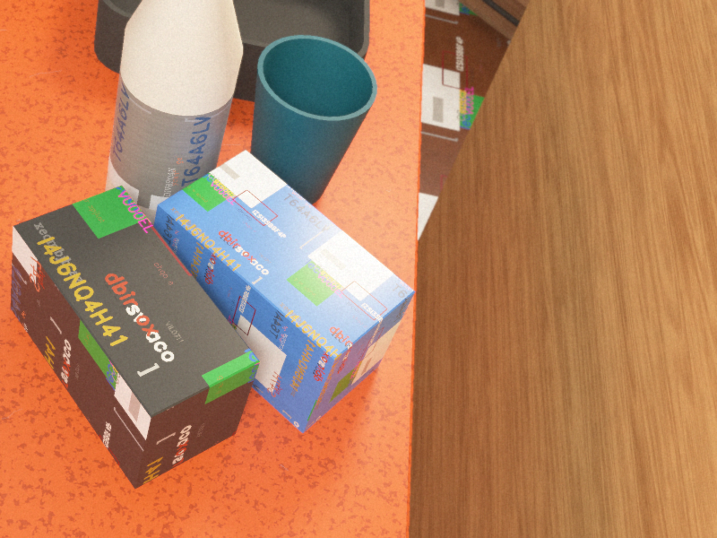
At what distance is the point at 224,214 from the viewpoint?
58.5 centimetres

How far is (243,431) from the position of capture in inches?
23.36

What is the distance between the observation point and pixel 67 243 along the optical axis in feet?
1.806

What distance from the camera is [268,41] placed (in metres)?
0.790

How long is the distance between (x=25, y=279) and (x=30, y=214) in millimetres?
91

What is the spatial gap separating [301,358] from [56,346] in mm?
125

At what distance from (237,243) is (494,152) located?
47.8 centimetres

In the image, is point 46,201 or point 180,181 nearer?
point 180,181

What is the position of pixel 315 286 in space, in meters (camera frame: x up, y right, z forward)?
(-0.009, -0.022, 0.571)

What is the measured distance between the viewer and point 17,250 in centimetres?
55.8

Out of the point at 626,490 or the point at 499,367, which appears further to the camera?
the point at 499,367

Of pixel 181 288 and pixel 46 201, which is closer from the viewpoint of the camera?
pixel 181 288

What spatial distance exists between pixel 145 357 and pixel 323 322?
3.59 inches

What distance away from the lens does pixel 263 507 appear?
1.867 ft

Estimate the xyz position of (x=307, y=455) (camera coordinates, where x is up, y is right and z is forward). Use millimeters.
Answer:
(-100, -27, 594)

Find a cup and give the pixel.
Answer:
(315,91)

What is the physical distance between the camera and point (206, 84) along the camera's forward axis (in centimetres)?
55.2

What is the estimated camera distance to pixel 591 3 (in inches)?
32.38
